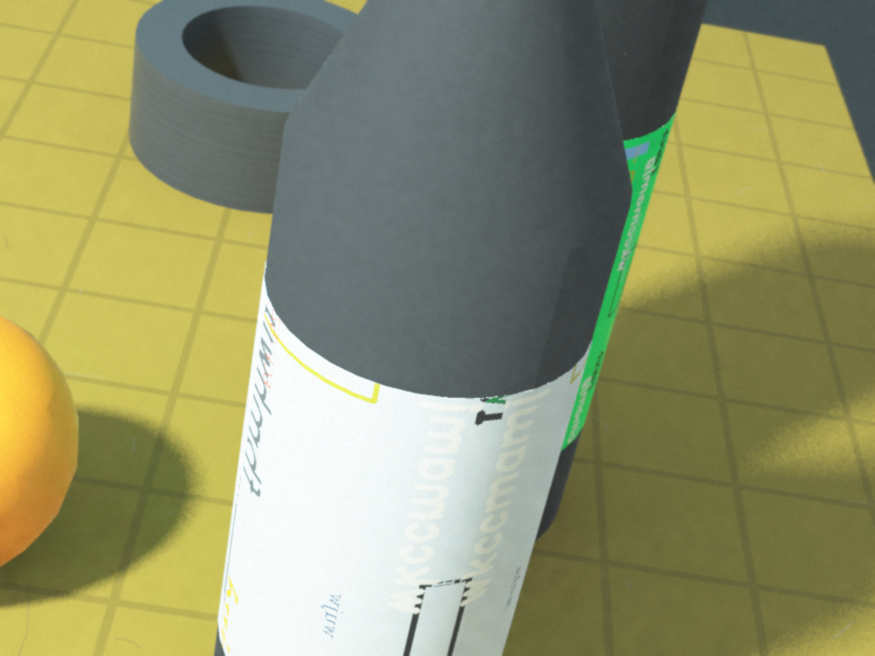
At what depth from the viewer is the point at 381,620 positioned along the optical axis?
36.9 centimetres

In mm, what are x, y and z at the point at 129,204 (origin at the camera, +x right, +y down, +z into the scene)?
(-125, -50, 642)

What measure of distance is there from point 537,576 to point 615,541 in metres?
0.035

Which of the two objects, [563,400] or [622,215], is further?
[563,400]

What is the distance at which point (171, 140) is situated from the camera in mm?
647

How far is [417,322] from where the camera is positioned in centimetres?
31.9

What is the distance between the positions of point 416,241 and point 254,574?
112 millimetres

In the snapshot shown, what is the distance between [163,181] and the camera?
660mm

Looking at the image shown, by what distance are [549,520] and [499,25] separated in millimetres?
256

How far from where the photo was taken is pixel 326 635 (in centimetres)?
37.4

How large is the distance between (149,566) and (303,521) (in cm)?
14.0

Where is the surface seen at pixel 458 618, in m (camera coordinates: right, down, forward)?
(0.005, 0.069, 0.375)

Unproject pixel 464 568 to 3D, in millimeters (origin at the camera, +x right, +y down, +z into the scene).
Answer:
(6, 55, 364)

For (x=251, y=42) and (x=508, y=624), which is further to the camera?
(x=251, y=42)

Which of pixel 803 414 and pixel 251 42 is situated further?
pixel 251 42

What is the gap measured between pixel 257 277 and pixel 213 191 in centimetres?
5.4

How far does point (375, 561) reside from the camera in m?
0.358

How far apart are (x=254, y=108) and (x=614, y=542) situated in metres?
0.227

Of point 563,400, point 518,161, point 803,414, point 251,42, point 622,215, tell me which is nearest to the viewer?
point 518,161

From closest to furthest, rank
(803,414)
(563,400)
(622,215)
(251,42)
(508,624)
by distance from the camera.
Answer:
(622,215), (563,400), (508,624), (803,414), (251,42)

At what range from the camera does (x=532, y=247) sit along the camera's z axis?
12.29 inches

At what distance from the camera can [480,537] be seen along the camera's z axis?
0.360 meters

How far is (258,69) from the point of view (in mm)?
719
